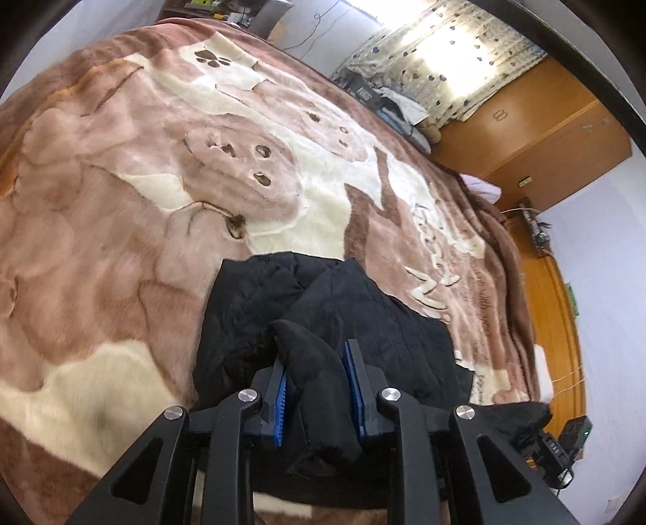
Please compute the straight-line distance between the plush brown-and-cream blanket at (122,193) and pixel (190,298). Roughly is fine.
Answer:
7 inches
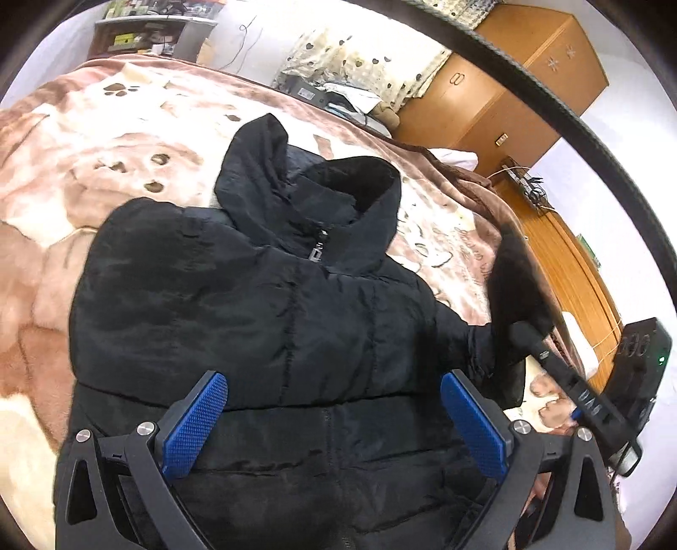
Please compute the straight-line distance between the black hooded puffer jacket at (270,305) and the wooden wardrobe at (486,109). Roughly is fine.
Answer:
53 inches
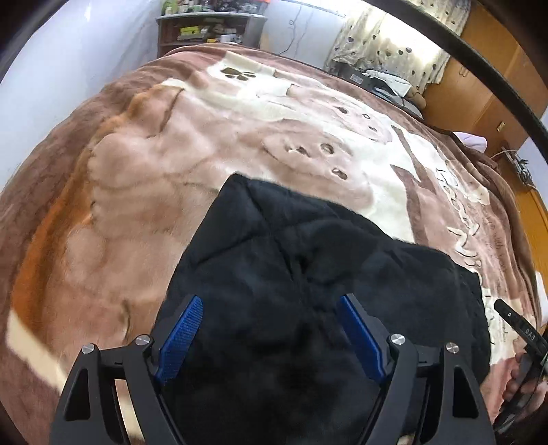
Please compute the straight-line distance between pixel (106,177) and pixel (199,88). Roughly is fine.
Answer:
14 inches
